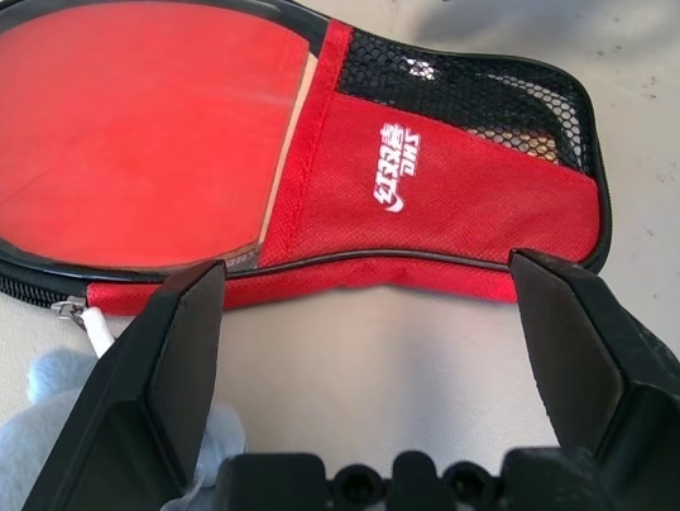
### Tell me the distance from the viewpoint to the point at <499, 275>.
I'd say 18.8 cm.

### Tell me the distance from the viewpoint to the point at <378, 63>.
Estimated at 23.2 cm.

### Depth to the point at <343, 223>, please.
Estimated at 18.8 cm.

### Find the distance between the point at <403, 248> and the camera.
I'd estimate 18.8 cm.

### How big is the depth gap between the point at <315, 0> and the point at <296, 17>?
About 3.7 cm.

